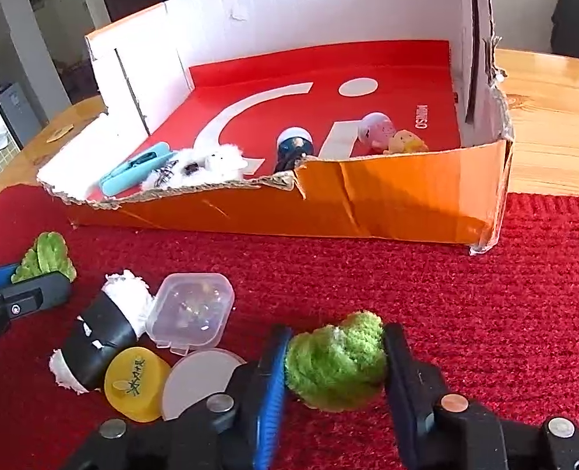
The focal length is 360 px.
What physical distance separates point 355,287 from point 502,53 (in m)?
0.340

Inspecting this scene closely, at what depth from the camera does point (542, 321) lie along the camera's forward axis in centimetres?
10.8

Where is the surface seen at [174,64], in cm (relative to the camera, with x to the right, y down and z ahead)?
(-12.2, -17.3, 32.7)

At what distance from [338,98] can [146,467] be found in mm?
267

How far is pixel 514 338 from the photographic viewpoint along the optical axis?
0.356ft

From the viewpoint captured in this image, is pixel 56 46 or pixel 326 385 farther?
pixel 56 46

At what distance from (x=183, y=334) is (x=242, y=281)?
39 millimetres

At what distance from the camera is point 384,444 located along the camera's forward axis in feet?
0.321

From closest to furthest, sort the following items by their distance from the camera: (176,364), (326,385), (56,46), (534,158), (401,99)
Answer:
(326,385), (176,364), (534,158), (401,99), (56,46)

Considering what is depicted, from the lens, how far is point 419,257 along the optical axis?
0.145 metres

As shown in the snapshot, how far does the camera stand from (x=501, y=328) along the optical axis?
0.113m

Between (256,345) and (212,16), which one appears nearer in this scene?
(256,345)

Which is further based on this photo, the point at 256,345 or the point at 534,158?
the point at 534,158

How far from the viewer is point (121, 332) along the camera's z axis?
0.454ft

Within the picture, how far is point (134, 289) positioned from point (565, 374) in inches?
6.92

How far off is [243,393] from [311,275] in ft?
0.249

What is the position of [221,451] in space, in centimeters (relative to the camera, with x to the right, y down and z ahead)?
(-1.6, 4.6, 6.7)

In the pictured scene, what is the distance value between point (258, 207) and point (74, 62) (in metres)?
5.487

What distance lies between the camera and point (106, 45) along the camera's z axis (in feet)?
0.787

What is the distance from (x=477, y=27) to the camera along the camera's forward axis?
15.9cm

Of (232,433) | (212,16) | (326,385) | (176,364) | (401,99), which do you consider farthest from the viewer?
(212,16)

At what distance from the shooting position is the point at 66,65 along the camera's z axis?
4.065m

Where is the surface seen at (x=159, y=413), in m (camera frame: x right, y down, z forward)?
(-0.052, 0.067, 0.120)
